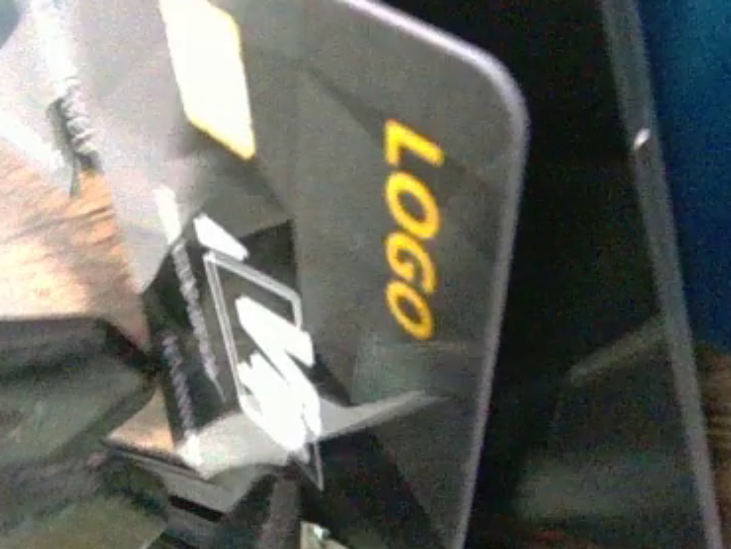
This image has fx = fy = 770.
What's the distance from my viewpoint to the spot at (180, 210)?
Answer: 78 mm.
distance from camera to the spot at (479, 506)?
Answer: 72 mm.
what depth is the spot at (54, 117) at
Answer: The spot at (54, 117) sits about 88 mm away.
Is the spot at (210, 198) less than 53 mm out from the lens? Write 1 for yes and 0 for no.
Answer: 0
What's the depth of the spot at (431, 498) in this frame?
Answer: Roughly 73 mm.
